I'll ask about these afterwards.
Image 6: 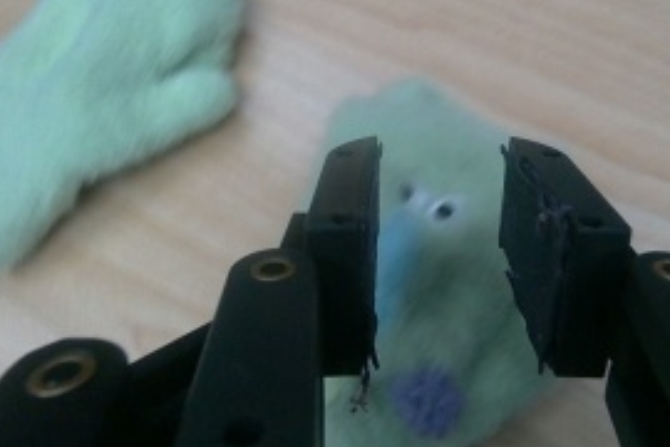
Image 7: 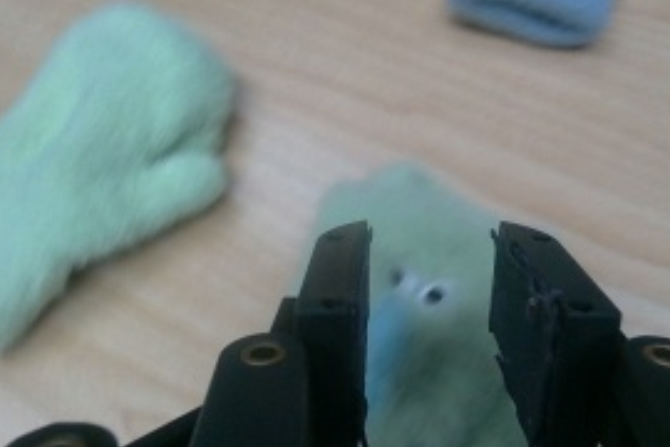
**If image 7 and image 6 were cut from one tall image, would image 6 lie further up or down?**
Down.

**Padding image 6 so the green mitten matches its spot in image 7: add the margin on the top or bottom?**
Top.

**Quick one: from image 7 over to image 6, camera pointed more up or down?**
Down.

